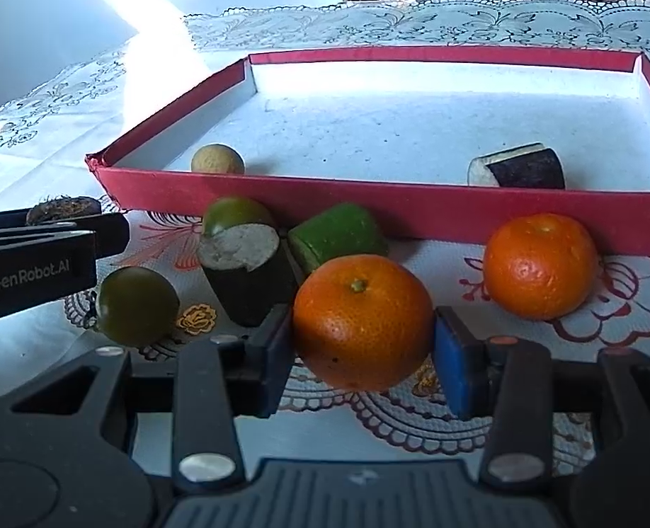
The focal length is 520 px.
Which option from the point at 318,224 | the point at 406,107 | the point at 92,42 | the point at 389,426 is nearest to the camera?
the point at 389,426

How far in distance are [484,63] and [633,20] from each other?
29.5cm

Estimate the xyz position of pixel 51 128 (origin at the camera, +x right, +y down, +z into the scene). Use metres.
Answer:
(-0.270, -0.123, 0.455)

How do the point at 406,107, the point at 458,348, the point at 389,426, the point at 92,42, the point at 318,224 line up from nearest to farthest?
the point at 458,348 < the point at 389,426 < the point at 318,224 < the point at 406,107 < the point at 92,42

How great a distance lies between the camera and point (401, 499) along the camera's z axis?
0.183 ft

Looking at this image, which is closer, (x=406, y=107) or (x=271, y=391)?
(x=271, y=391)

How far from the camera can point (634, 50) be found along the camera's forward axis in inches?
15.59

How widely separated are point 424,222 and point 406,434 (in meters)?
0.097

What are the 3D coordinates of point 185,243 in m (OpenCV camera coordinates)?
(-0.072, -0.010, 0.267)

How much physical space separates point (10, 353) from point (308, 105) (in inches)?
10.76

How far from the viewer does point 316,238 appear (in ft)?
0.678

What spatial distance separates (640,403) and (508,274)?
4.59 inches

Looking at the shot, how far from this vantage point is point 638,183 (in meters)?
0.237

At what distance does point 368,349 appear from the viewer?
128 millimetres

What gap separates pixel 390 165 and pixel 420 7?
41.8 cm

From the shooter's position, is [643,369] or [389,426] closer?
[643,369]

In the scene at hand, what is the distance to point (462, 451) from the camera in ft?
0.497

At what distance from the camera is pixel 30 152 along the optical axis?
418mm

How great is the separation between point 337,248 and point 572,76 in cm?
23.8

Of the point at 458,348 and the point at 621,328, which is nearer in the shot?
the point at 458,348

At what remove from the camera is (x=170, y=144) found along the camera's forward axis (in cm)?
34.6

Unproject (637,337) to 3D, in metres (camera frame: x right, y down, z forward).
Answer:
(0.112, 0.031, 0.167)

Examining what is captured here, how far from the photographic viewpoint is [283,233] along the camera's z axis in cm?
24.9
